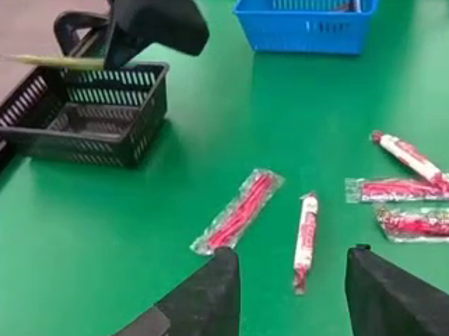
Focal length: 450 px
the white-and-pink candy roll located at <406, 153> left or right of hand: Right.
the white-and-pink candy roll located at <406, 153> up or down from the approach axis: Down.
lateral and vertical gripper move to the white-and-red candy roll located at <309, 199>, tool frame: Right: 35 millimeters, down: 78 millimeters.
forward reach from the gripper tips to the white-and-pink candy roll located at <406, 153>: 270 millimeters.
